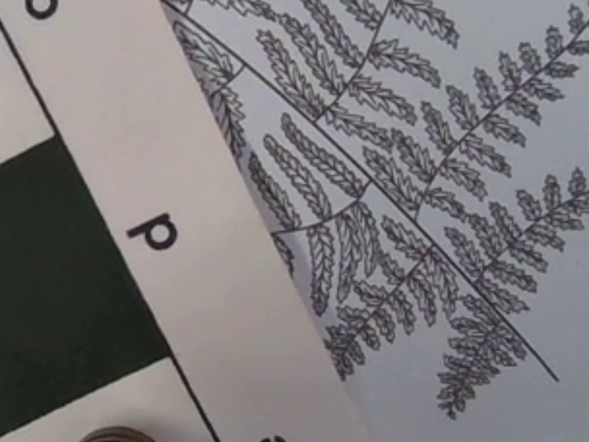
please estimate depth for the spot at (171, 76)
The depth is 121 millimetres.
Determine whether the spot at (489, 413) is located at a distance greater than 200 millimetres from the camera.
No.
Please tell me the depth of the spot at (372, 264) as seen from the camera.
The spot at (372, 264) sits about 129 millimetres away.
